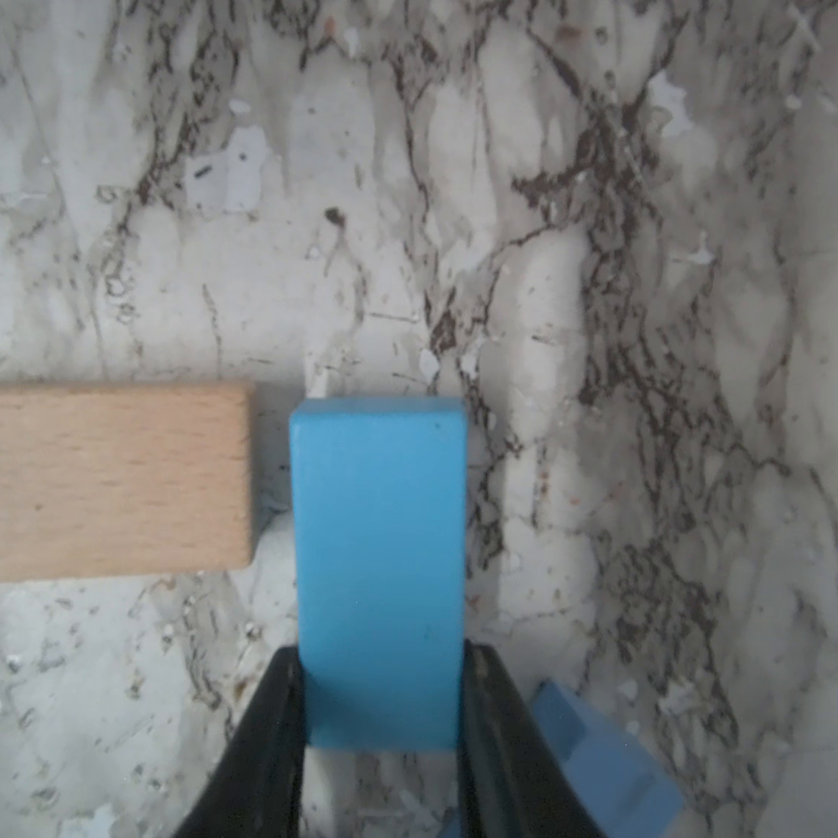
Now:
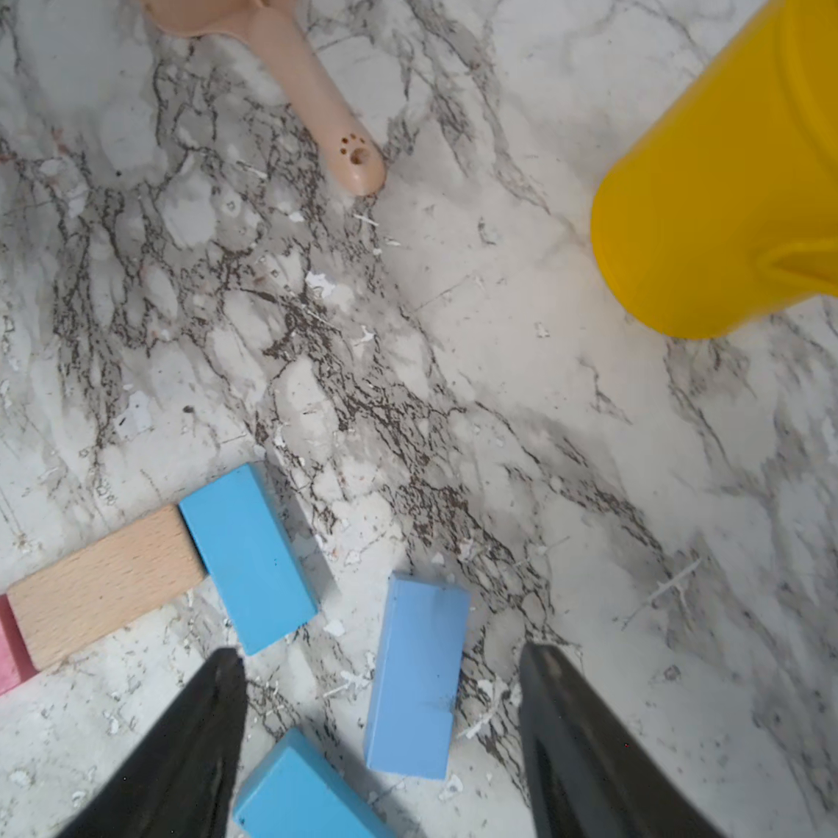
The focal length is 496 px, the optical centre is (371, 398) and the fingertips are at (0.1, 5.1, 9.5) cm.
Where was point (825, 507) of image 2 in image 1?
out of view
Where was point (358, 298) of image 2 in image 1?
[719, 175]
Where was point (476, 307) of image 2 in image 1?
out of view
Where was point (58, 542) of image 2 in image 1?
out of view
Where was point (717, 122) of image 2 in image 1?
out of view
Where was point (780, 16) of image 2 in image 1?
out of view
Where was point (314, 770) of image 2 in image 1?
out of view
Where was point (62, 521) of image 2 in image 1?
[20, 306]
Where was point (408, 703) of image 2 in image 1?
out of view
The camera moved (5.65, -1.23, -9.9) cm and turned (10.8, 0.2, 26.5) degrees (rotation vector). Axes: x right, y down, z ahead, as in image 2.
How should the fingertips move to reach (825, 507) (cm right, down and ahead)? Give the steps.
Match in image 1: out of view, so can't triangulate
Depth by eye: about 22.2 cm
Right of the camera: about 20.4 cm
Down from the camera: about 4.6 cm
Offset = (right, down, depth) - fingertips = (20.4, 4.6, 22.2) - (0.1, 5.1, 9.5) = (20.3, -0.5, 12.7) cm
Between the fingers? no
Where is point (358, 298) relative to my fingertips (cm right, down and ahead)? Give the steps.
Match in image 1: (719, 175)
Lens distortion: small
Corrected for the turn = (719, 175) rotated by (-10.8, -0.2, -26.5) degrees = (583, 161)
Shift in x = 583 - 358 = 225 px
Pixels from centre = 583 - 371 = 212 px
Depth = (focal length * move right - pixels from centre * move ahead) / shift = (496 * 5.65 - 212 * (-9.9)) / 225 = (2802.4 - (-2098.8)) / 225 = 4901.2 / 225 = 21.8 cm
Right of the camera: about -0.6 cm
Down from the camera: about -4.1 cm
Offset = (right, down, depth) - fingertips = (-0.6, -4.1, 21.8) - (0.1, 5.1, 9.5) = (-0.7, -9.2, 12.3) cm
Between the fingers? no
